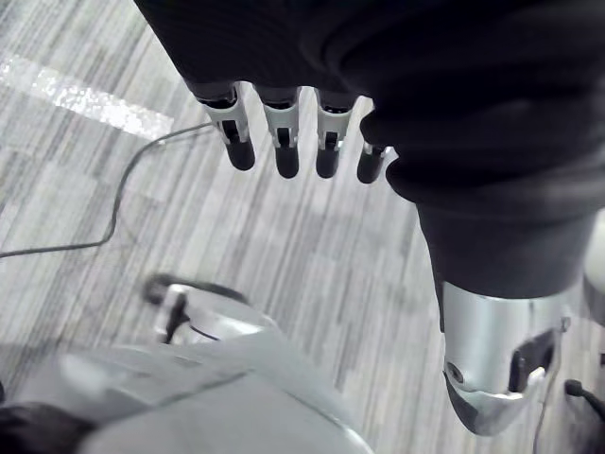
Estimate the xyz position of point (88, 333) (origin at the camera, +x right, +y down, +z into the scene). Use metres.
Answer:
(-0.399, 0.176, 0.510)

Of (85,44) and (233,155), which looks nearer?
(233,155)

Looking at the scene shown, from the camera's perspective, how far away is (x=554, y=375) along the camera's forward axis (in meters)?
1.099

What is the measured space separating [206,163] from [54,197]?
26.9 centimetres

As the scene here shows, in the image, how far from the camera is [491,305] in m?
0.109

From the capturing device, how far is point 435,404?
0.836 meters

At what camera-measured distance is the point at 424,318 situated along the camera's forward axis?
0.836 m

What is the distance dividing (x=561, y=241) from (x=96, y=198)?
0.649 metres

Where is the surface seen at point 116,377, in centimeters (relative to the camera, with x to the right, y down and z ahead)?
(-16.7, 12.3, 24.5)

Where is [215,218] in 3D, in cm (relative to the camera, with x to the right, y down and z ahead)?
(-20.3, -3.7, 60.6)

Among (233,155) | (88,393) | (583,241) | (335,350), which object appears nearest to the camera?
(583,241)

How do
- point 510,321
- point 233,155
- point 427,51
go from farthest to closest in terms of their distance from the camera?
1. point 233,155
2. point 510,321
3. point 427,51

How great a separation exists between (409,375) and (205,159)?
77.6 centimetres

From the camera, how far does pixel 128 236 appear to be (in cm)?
54.3

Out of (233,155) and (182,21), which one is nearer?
(182,21)

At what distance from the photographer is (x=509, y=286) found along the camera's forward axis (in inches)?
3.83

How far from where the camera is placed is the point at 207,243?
0.598 m

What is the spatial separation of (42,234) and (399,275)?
2.602 feet

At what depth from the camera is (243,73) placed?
8.6cm

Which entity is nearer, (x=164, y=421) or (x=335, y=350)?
(x=164, y=421)

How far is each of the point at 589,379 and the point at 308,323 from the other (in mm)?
1380

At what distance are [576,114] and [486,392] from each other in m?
0.133

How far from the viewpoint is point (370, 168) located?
221 mm
